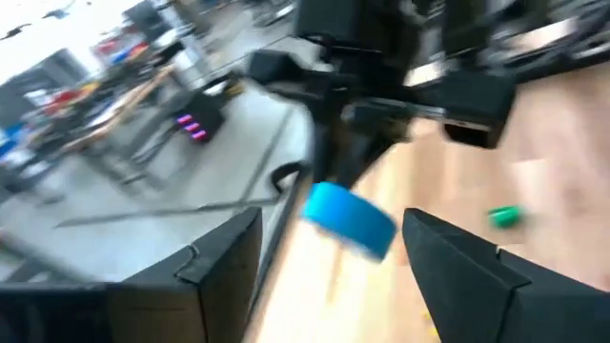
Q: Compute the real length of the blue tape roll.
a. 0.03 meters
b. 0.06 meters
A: b. 0.06 meters
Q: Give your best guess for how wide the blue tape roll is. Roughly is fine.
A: 0.03 meters
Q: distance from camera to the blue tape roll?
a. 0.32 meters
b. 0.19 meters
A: b. 0.19 meters
